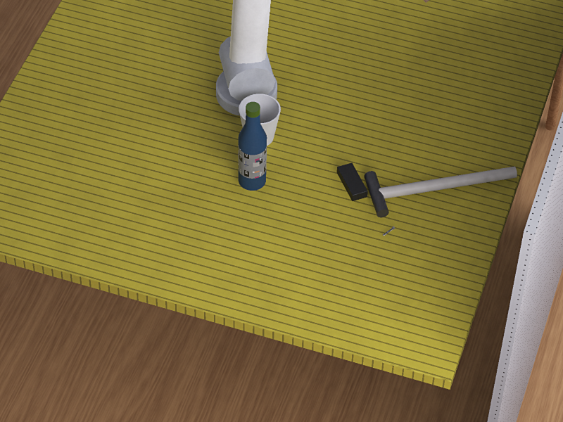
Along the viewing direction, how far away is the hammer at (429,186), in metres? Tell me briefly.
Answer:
The camera is 3.91 meters from the hammer at (429,186).
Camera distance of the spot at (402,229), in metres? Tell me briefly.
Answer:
3.86 meters.
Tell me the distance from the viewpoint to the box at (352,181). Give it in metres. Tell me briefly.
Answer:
Close to 3.92 meters.
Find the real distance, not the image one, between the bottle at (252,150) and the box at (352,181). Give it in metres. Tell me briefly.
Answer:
About 0.24 meters.
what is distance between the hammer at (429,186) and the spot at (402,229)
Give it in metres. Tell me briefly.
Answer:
About 0.12 meters, straight-line.
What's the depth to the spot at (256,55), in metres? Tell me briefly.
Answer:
I'd estimate 3.96 meters.
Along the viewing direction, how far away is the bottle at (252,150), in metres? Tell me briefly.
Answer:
3.83 meters.
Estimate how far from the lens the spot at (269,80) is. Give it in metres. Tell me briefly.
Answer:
I'd say 4.00 meters.
